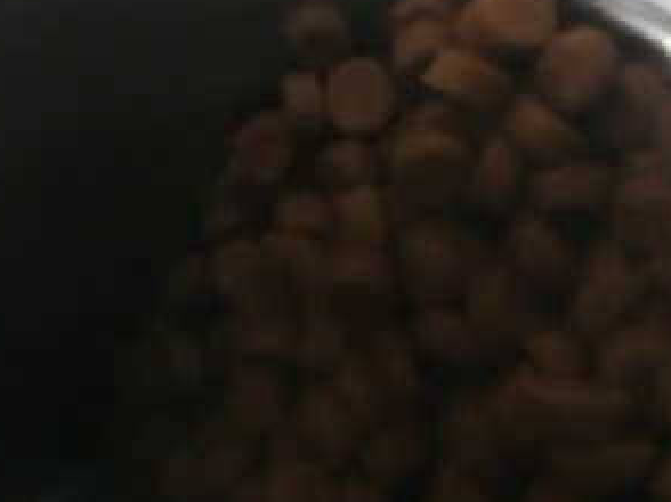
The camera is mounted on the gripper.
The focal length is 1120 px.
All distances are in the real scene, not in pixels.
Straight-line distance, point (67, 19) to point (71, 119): 0.011 meters.
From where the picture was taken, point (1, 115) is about 0.103 meters away.
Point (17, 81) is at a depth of 0.102 meters.
